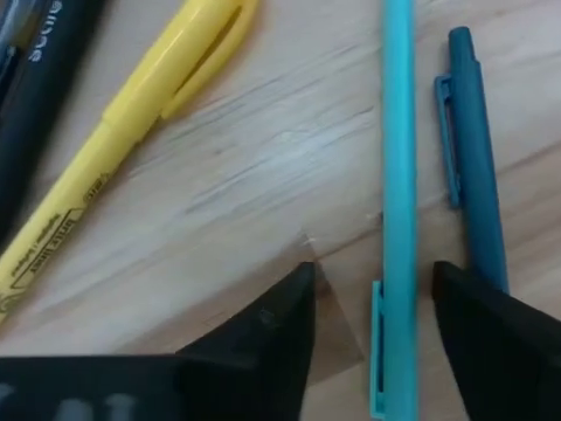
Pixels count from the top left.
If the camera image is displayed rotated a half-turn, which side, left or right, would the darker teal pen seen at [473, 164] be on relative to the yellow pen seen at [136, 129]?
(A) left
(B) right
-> A
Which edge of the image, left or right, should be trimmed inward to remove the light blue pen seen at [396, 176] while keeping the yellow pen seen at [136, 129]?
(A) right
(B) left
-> A
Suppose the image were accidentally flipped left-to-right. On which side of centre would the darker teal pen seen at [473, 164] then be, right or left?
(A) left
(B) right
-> A
